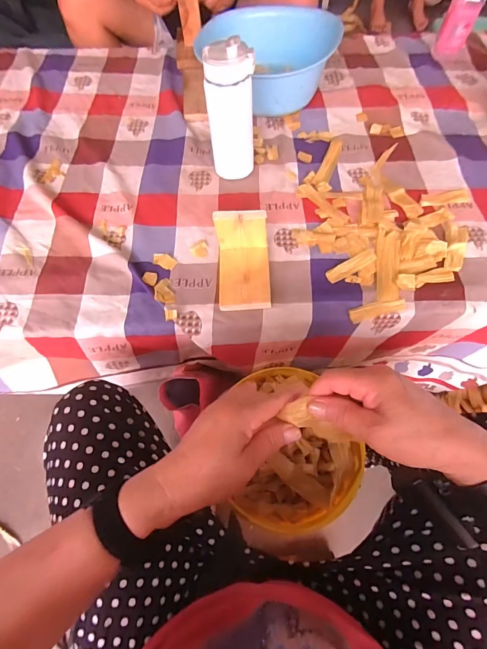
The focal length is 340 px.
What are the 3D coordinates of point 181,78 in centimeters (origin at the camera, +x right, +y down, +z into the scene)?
(-13.8, -54.5, 75.7)

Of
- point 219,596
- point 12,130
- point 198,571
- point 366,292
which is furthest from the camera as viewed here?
point 12,130

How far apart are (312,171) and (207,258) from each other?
0.267 m

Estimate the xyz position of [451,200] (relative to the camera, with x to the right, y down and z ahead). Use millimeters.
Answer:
(357, -214, 587)

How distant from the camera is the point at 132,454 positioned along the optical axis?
0.414 meters

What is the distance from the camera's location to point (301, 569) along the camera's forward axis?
1.333ft

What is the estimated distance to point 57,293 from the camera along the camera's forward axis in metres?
0.523

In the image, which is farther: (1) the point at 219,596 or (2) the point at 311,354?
(2) the point at 311,354

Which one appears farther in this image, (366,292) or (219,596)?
(366,292)

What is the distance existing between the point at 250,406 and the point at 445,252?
42.3 centimetres

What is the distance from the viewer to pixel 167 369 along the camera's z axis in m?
0.662

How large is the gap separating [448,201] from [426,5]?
5.131 feet

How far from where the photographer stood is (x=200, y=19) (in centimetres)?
73.5

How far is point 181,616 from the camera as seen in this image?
341 millimetres

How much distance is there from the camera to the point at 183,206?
60.5cm

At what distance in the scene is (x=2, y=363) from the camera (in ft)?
1.824

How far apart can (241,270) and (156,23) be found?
0.932 m

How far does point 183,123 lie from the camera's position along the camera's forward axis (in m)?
0.700

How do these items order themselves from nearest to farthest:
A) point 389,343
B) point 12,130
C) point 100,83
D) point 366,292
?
point 366,292
point 389,343
point 12,130
point 100,83

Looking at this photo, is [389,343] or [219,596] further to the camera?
[389,343]

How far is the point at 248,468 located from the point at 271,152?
1.936 ft

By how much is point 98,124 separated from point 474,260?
750 mm

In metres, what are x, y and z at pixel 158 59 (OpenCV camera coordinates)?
(-0.200, -0.627, 0.808)
